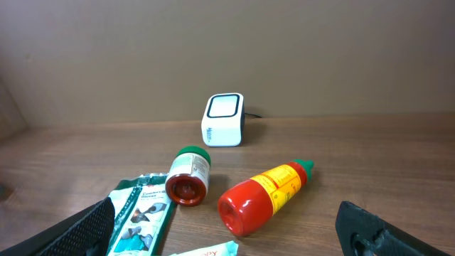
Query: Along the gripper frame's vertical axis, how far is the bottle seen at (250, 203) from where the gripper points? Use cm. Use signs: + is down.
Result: 12.6
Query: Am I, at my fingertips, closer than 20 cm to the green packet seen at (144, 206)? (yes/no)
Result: No.
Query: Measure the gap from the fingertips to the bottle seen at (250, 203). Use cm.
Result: 19.3
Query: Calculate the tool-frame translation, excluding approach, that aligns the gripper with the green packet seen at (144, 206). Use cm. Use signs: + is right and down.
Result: [-12.7, 18.9]
